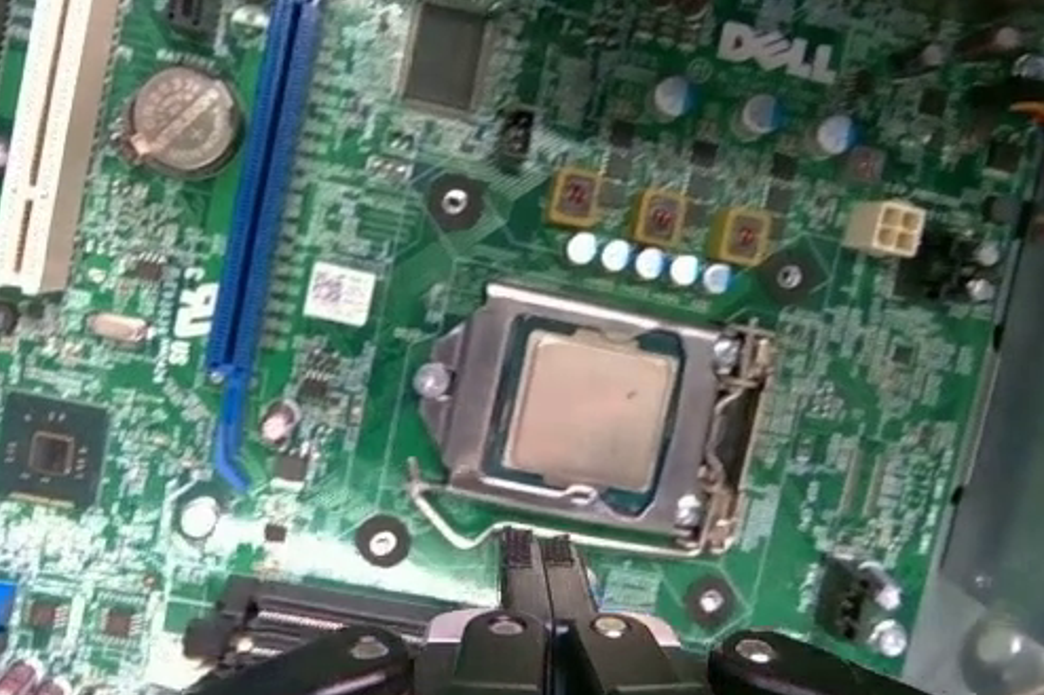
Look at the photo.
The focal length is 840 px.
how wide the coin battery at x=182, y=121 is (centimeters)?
2.2 cm
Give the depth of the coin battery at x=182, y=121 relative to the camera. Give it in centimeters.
16.6 cm
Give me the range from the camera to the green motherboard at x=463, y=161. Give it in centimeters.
17.7 cm
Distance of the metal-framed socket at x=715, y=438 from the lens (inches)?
7.2 in
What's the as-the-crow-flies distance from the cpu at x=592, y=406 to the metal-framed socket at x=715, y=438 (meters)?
0.029 m
